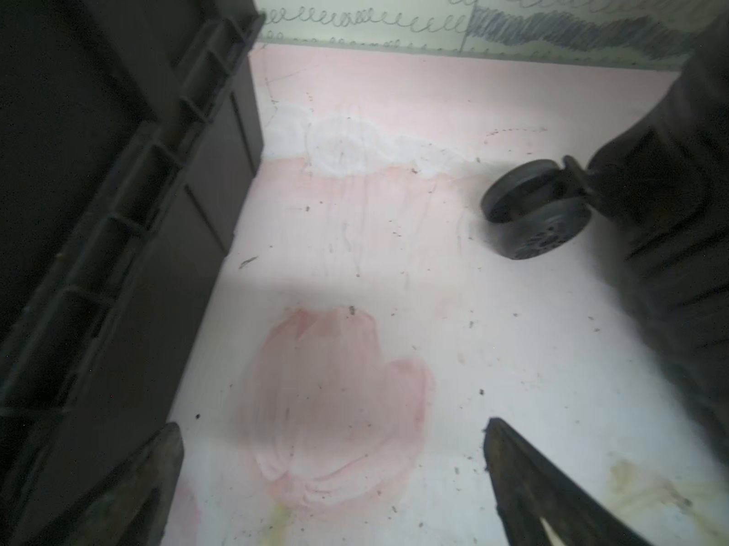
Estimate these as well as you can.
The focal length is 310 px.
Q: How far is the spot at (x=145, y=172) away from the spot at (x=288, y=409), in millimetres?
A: approx. 136 mm
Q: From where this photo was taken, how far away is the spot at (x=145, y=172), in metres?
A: approx. 0.110 m
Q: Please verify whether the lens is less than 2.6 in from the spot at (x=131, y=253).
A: nope
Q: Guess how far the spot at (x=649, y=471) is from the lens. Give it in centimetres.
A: approx. 18.0 cm
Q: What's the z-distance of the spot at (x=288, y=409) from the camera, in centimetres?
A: approx. 17.7 cm
